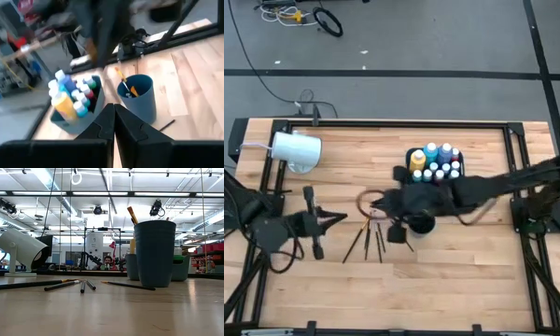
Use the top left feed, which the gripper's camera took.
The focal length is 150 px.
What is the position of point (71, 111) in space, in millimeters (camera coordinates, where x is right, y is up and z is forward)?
(-115, -77, 420)

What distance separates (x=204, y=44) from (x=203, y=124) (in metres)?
0.376

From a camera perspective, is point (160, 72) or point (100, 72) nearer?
point (160, 72)

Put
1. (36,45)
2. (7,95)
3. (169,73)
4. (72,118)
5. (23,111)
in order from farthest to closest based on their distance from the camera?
(7,95) → (23,111) → (36,45) → (169,73) → (72,118)

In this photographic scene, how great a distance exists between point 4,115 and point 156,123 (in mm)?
2987

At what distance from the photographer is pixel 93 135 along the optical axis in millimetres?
62

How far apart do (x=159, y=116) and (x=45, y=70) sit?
2.962 metres

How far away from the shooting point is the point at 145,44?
725 mm

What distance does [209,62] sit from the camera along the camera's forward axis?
1.703ft

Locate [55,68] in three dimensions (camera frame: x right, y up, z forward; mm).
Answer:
(-1256, 349, 3279)

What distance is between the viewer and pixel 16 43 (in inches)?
94.74

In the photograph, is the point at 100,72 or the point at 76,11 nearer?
the point at 76,11

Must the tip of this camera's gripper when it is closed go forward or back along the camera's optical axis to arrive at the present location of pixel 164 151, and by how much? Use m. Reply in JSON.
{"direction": "back", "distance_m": 0.072}

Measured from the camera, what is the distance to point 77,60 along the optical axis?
36.43 inches

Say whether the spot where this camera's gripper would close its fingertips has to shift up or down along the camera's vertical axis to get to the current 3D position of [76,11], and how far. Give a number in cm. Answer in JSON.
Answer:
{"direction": "up", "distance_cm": 10.4}

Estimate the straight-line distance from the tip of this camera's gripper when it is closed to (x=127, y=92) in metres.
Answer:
0.280

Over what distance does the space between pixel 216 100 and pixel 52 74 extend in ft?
10.295

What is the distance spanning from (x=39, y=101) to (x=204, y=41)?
2.517m

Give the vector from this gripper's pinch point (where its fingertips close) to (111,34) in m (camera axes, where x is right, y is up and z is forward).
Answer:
(-0.002, 0.078, 0.068)

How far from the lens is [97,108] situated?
46.8 centimetres

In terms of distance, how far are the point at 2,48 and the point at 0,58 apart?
0.628 ft

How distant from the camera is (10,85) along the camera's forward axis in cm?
293.0

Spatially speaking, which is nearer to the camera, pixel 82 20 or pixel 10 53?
pixel 82 20

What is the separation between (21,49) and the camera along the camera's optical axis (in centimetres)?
238.5

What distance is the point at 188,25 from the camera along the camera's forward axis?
0.759 metres

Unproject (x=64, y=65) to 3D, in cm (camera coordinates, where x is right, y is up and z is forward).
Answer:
(-104.8, 40.3, 322.8)

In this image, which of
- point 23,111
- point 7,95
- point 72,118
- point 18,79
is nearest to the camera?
point 72,118
